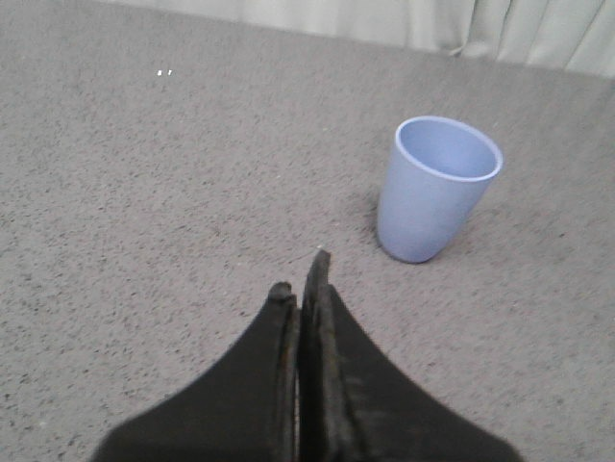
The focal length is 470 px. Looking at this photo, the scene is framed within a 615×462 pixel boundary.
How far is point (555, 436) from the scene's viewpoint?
309 mm

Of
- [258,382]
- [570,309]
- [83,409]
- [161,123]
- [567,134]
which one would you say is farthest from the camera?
[567,134]

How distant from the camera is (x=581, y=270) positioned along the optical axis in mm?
426

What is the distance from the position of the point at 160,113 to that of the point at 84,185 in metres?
0.130

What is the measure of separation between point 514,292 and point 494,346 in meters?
0.063

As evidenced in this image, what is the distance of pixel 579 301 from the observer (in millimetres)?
399

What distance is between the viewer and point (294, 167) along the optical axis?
471 millimetres

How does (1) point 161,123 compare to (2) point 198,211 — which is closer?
(2) point 198,211

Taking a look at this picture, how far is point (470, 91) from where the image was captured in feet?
2.144

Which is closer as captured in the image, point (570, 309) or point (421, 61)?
point (570, 309)

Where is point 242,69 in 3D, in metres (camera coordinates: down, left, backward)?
(-0.176, 0.083, -0.597)

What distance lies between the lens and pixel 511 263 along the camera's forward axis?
420 mm

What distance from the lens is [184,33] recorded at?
64.4 centimetres

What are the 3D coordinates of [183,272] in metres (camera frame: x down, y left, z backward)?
(0.048, 0.095, -0.357)

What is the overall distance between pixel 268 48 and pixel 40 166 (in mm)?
348

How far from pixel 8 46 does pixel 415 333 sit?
0.549 meters

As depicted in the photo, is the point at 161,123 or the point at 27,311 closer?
the point at 27,311

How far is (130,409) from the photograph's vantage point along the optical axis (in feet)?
0.921

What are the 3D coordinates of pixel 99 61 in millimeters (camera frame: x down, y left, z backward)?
(-174, 245, -557)

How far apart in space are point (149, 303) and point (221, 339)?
0.192 ft

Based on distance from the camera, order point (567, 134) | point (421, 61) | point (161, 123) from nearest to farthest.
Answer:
point (161, 123), point (567, 134), point (421, 61)

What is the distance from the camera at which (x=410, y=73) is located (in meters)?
0.666

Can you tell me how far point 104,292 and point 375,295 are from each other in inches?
7.87
